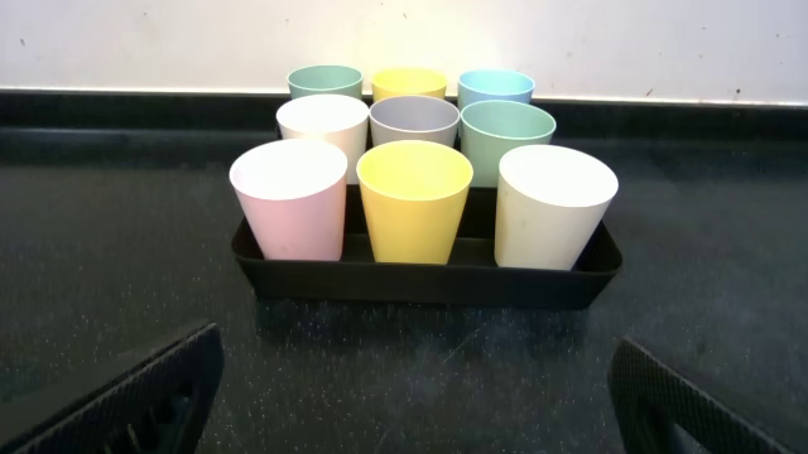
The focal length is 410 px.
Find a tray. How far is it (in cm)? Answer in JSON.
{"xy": [470, 281], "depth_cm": 26.6}
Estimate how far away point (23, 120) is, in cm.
48.8
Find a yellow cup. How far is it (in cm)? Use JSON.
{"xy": [413, 172], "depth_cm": 30.2}
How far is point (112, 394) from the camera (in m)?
0.065
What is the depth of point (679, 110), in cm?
46.5
